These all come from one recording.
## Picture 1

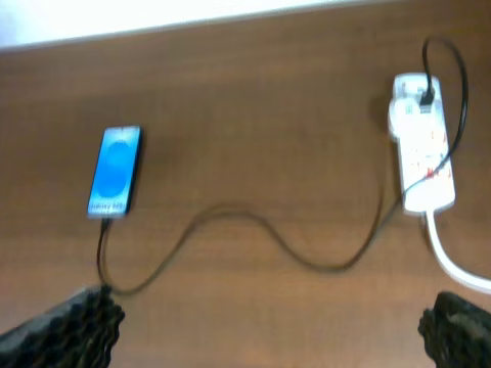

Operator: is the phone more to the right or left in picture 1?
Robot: left
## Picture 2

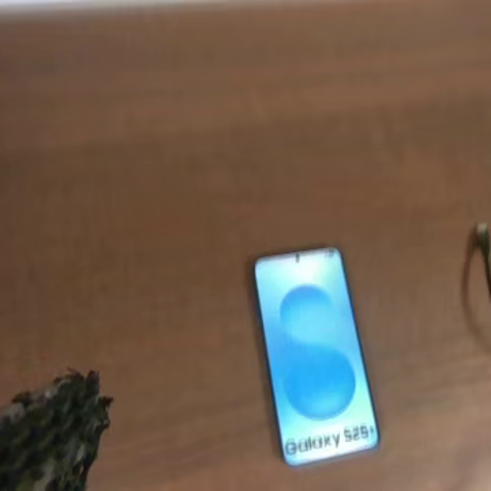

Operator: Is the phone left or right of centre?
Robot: right
